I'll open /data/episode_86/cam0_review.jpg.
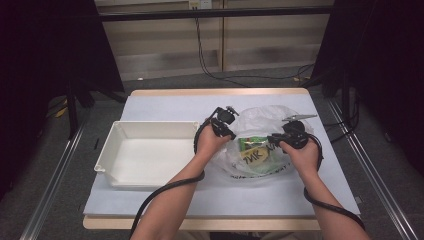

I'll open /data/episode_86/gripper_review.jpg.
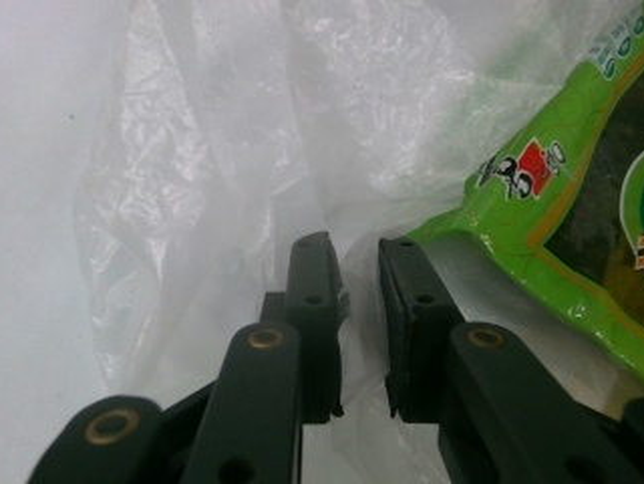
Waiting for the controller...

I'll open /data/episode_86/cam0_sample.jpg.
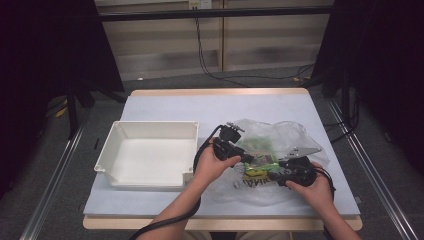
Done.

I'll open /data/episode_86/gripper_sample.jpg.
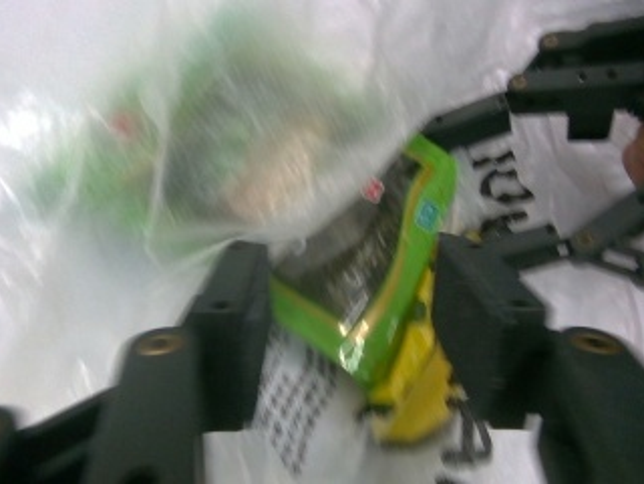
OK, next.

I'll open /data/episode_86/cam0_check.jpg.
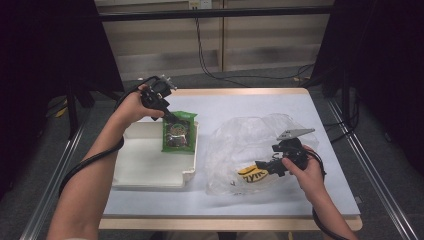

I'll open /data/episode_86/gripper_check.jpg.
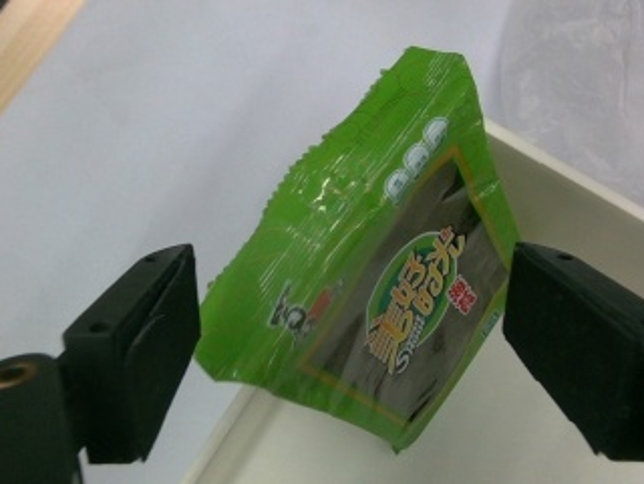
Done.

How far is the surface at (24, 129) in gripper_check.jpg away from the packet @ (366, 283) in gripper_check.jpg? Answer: 8.9 inches
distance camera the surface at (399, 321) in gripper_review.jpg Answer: 3.0 inches
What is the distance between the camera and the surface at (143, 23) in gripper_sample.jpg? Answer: 7.4 inches
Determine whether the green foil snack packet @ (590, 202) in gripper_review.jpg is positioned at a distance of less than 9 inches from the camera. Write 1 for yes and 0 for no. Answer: 1
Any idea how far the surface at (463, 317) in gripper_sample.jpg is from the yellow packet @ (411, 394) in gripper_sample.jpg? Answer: 3.3 inches
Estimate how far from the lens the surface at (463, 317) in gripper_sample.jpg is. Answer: 3.2 inches
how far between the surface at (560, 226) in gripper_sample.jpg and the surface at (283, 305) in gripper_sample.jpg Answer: 6.5 inches
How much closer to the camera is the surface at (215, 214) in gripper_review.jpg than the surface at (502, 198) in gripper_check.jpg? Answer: 2.1 inches
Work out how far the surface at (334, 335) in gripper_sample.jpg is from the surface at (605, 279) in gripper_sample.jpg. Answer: 6.5 inches
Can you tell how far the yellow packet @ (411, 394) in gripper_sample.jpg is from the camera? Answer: 6.1 inches
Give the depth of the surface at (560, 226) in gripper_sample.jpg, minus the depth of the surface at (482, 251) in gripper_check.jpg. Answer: 2.3 inches
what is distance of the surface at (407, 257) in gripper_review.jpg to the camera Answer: 3.5 inches
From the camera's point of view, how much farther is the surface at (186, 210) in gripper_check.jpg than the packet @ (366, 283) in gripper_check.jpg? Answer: 4.0 inches
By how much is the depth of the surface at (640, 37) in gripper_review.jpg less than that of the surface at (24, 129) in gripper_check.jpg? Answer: 4.6 inches
